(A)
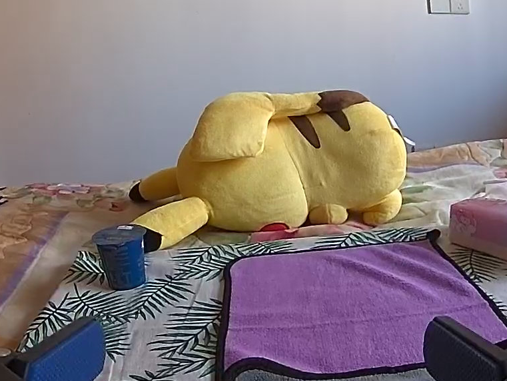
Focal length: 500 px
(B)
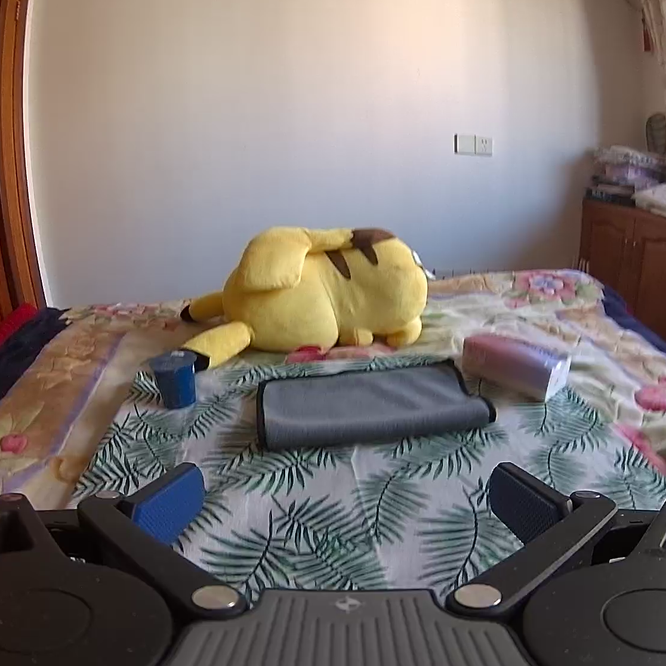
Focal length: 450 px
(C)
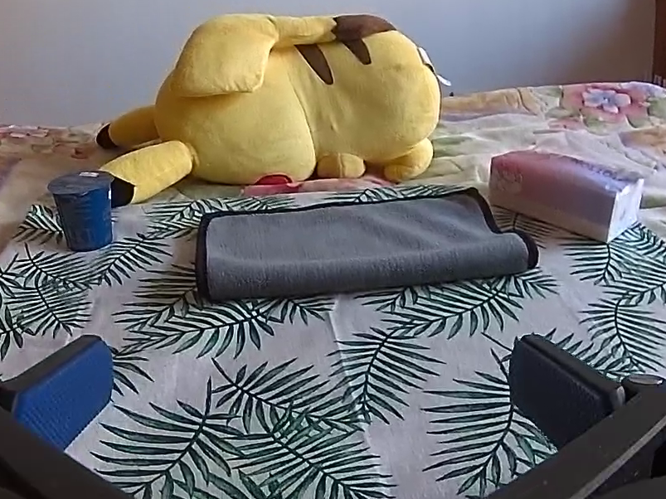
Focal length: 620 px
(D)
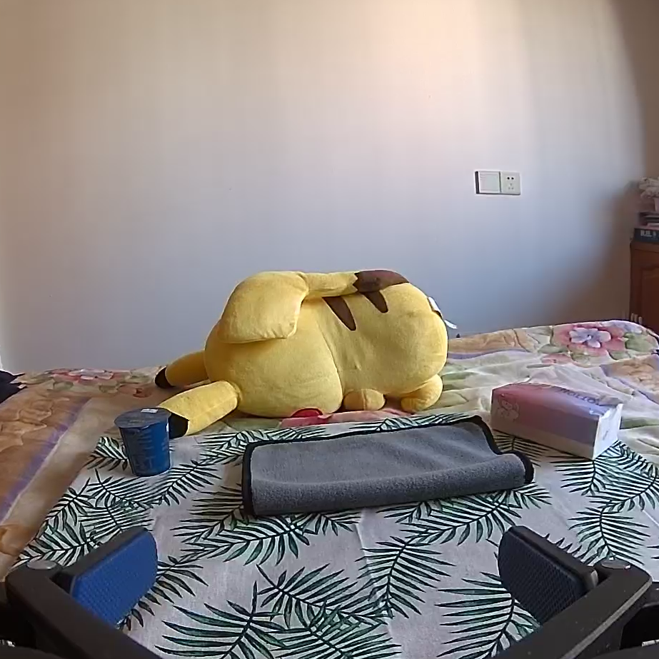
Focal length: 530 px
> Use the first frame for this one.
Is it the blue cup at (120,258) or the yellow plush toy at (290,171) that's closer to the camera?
The blue cup.
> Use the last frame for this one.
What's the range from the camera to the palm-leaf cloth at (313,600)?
Around 373 mm.
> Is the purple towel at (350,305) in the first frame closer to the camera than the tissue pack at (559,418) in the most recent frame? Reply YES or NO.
YES.
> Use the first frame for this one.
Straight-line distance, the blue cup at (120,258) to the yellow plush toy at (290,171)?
Around 317 mm.
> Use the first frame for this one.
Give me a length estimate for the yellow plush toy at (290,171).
Around 374 mm.
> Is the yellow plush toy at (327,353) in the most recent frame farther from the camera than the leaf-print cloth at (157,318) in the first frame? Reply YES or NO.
YES.
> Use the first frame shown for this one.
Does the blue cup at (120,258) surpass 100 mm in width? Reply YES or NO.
NO.
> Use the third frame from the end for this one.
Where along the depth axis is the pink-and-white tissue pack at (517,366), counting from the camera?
Around 603 mm.
